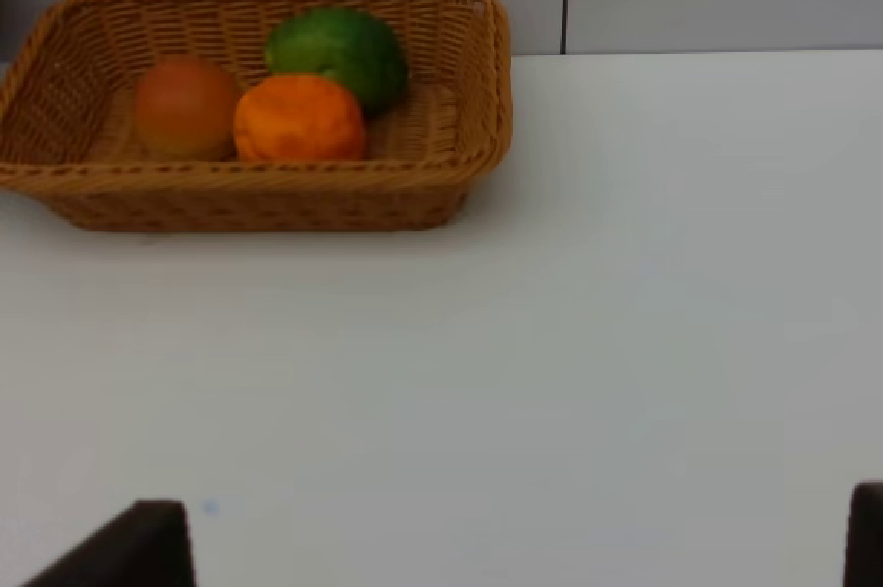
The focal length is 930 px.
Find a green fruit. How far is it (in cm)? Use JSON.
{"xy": [345, 45], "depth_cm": 58.3}
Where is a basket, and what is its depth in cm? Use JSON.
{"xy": [100, 179], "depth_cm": 49.1}
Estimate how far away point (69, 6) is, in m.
0.619
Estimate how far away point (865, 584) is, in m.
0.125
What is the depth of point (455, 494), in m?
0.438
